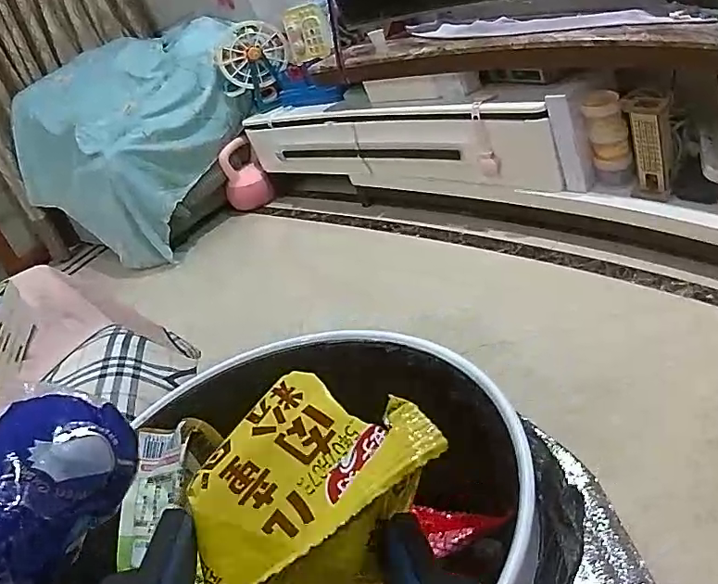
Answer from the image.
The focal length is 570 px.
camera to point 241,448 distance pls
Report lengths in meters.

0.12 m

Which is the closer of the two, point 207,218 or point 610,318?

point 610,318

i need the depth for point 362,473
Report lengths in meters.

0.10 m

